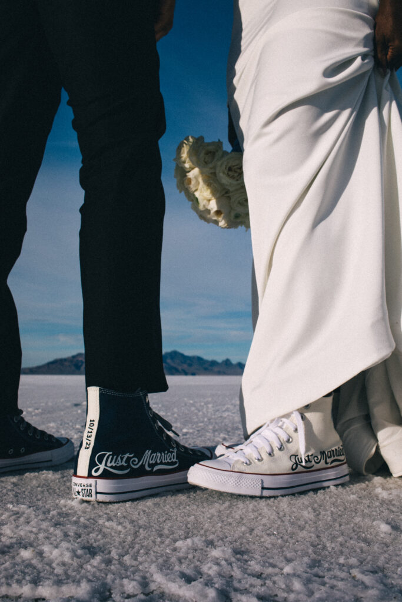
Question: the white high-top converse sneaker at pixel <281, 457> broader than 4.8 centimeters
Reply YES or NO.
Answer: YES

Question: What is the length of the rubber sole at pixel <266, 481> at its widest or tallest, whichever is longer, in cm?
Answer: The length of the rubber sole at pixel <266, 481> is about 23 centimeters.

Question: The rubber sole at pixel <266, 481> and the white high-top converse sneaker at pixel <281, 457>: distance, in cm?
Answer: The actual distance between the rubber sole at pixel <266, 481> and the white high-top converse sneaker at pixel <281, 457> is close to 5 centimeters.

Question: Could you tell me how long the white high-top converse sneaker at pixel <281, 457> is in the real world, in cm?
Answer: Lengthwise, the white high-top converse sneaker at pixel <281, 457> comes in at around 24 centimeters.

